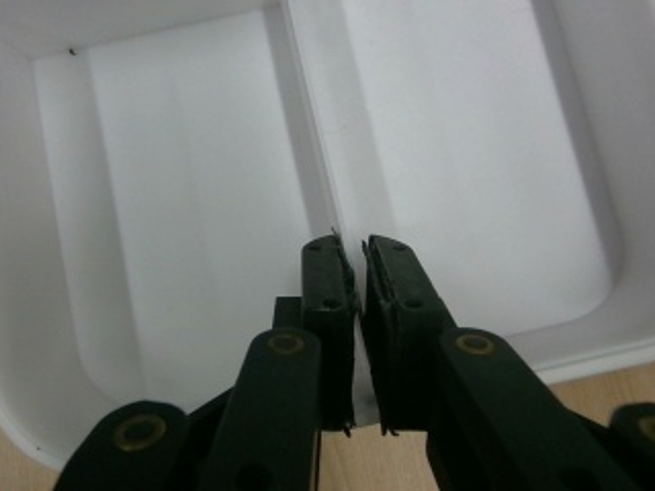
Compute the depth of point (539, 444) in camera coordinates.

Point (539, 444) sits about 5.2 centimetres away.

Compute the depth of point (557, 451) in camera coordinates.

Point (557, 451) sits about 5.1 centimetres away.

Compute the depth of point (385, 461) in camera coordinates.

Point (385, 461) sits about 21.4 centimetres away.

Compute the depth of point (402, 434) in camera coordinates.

Point (402, 434) sits about 21.6 centimetres away.

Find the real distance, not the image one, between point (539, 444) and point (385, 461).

Roughly 18.2 centimetres.

